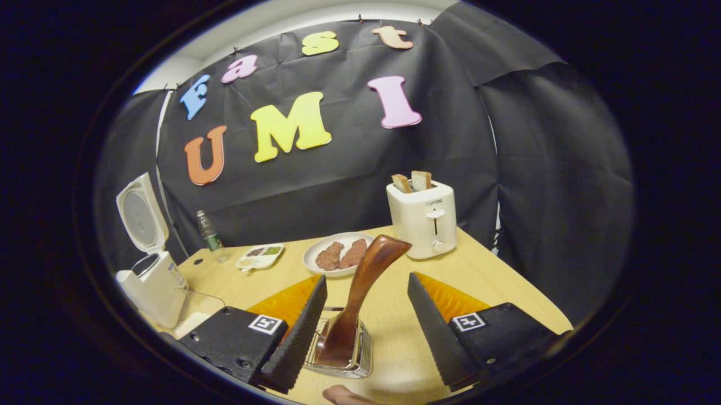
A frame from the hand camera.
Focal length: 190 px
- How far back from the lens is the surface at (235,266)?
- ~491 mm
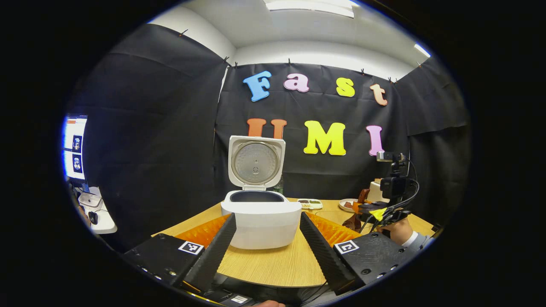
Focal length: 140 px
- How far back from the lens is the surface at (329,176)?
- ~1014 mm
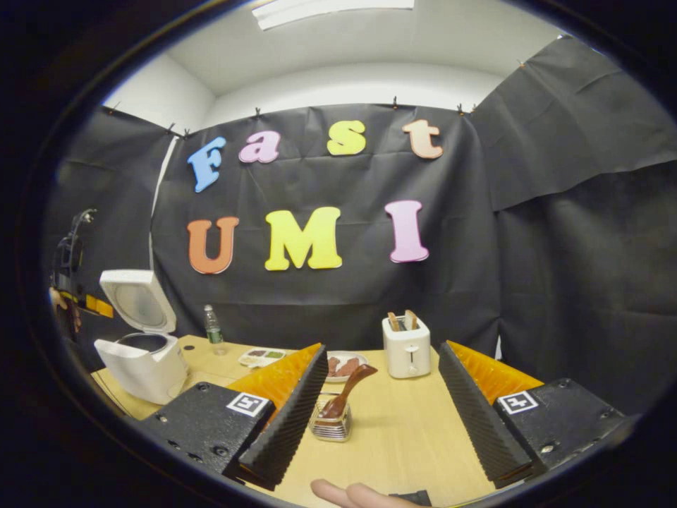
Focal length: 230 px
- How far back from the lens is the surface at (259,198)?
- ~1119 mm
